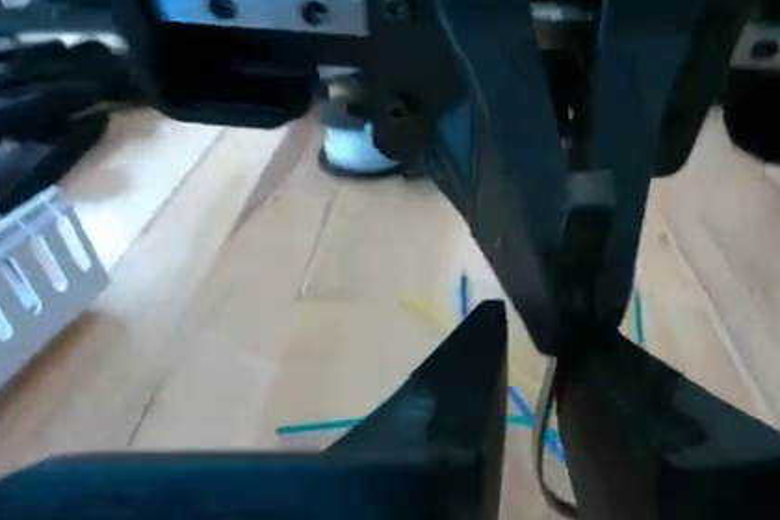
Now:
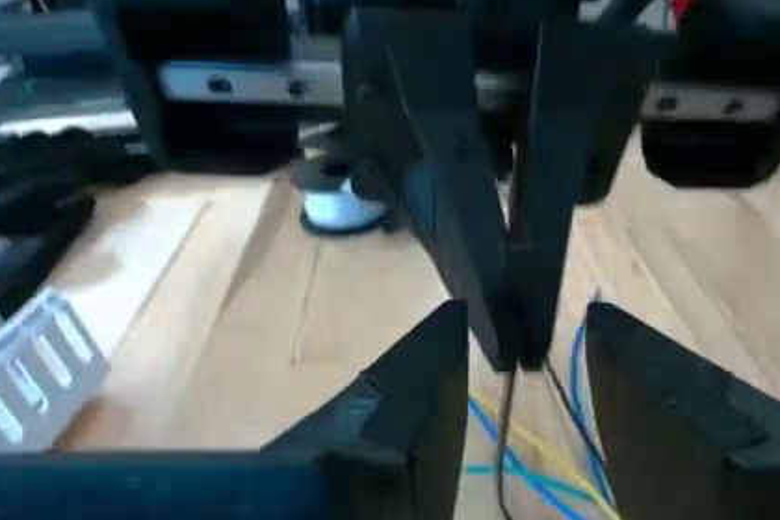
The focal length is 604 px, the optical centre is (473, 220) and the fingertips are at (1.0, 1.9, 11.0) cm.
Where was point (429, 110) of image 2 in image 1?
[474, 19]
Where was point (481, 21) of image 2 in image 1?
out of view
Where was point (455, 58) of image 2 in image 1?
out of view
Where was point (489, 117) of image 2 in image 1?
[549, 54]
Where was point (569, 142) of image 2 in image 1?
[653, 61]
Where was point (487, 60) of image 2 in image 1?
out of view
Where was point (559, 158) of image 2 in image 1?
[641, 78]
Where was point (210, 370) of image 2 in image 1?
[214, 296]
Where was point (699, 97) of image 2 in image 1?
out of view
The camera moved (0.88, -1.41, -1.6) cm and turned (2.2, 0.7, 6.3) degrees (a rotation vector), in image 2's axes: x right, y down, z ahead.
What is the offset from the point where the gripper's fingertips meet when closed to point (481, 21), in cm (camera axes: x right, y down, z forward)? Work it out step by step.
Same point in image 1: out of view, so can't triangulate
Estimated depth ≈ 15.4 cm
Right of the camera = (x - centre x) * depth / focal length = (481 - 473) * 15.4 / 604 = 0.2 cm
Down from the camera = (y - centre y) * depth / focal length = (21 - 220) * 15.4 / 604 = -5.1 cm
Offset = (right, down, depth) - fingertips = (0.2, -5.1, 15.4) - (1.0, 1.9, 11.0) = (-0.8, -7.0, 4.4) cm
If I closed now, would that point be between the fingertips? no
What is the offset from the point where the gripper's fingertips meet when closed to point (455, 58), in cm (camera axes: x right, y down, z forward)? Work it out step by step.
Same point in image 1: out of view, so can't triangulate
Estimated depth ≈ 14.0 cm
Right of the camera = (x - centre x) * depth / focal length = (455 - 473) * 14.0 / 604 = -0.4 cm
Down from the camera = (y - centre y) * depth / focal length = (58 - 220) * 14.0 / 604 = -3.8 cm
Offset = (right, down, depth) - fingertips = (-0.4, -3.8, 14.0) - (1.0, 1.9, 11.0) = (-1.4, -5.7, 3.0) cm
If I closed now, would that point be between the fingertips? no
